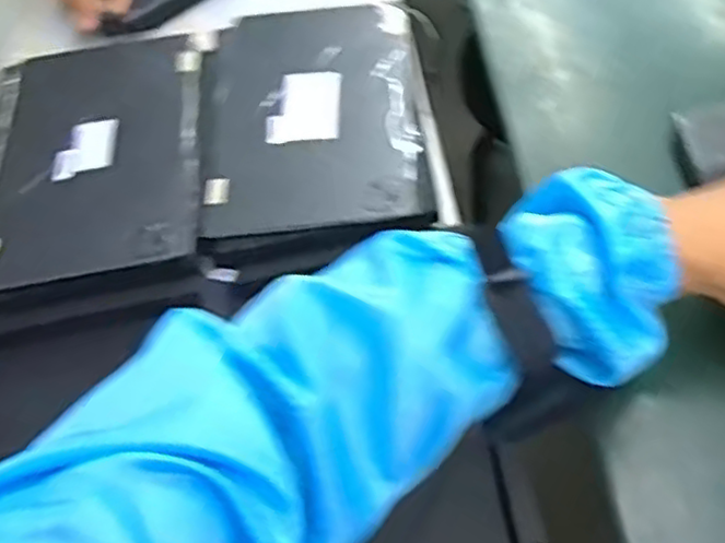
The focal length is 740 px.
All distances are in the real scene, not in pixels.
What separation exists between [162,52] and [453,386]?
0.49m

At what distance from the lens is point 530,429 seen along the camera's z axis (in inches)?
15.95

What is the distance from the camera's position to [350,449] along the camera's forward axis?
0.34 metres

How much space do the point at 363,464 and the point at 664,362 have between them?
0.720ft

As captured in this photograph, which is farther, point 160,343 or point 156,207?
point 156,207

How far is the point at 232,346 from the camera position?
339 millimetres

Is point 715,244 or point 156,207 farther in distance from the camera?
point 156,207

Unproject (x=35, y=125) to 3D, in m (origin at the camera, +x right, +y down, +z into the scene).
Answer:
(-0.281, -0.134, 0.693)

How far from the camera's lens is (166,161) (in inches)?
25.70

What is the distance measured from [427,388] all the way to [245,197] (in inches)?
12.90

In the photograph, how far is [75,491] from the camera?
0.914 feet

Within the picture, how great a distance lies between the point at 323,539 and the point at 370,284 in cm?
11.4

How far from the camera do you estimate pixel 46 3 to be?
84.2cm

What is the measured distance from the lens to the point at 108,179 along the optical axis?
0.65m

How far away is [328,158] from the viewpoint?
2.067 ft

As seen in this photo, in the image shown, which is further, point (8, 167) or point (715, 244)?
point (8, 167)

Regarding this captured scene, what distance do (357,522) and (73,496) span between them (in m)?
0.13

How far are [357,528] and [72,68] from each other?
1.829 feet

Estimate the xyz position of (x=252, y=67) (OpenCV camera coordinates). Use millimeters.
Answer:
(-96, -191, 684)

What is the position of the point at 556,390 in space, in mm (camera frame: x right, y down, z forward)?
(106, 63, 391)

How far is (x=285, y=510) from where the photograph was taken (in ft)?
1.01
